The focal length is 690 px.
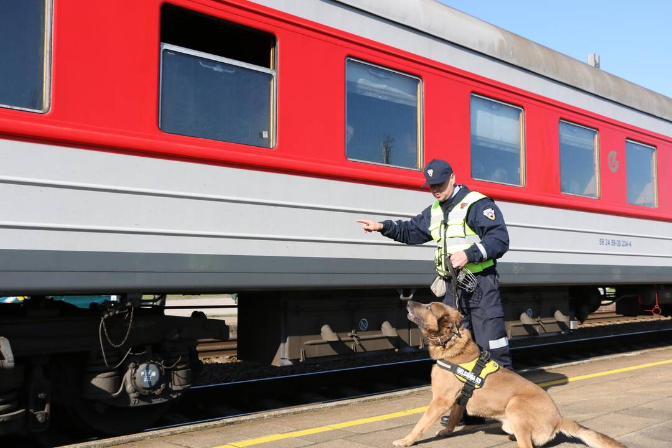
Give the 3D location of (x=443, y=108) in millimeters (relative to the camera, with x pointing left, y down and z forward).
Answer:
(-949, -1020, 6113)

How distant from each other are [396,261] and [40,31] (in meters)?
3.14

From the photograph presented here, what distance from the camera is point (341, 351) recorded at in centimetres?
554

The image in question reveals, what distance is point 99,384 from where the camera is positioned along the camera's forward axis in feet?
14.4

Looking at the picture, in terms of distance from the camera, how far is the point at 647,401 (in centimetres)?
541

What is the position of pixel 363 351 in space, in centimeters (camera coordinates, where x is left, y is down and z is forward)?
(-23, 105, 571)

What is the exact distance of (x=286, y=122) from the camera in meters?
4.97

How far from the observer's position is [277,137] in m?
4.91

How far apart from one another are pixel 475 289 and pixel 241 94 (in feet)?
6.85

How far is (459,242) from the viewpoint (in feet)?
15.3

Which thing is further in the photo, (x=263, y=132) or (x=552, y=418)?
(x=263, y=132)

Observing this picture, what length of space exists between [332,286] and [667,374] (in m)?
3.86

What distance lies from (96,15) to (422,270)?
3257 millimetres

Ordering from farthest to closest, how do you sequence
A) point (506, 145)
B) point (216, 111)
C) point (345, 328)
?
point (506, 145), point (345, 328), point (216, 111)

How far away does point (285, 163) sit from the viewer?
16.0 feet

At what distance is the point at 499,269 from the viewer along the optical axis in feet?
20.9

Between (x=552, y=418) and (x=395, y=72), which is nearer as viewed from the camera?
(x=552, y=418)

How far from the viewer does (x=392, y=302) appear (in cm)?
601

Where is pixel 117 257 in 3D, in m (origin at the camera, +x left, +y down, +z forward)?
(1.28, 0.19, 4.05)

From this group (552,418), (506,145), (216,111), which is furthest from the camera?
(506,145)

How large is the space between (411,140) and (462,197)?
1380mm

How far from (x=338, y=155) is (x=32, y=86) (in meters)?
2.25

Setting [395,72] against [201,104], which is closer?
[201,104]
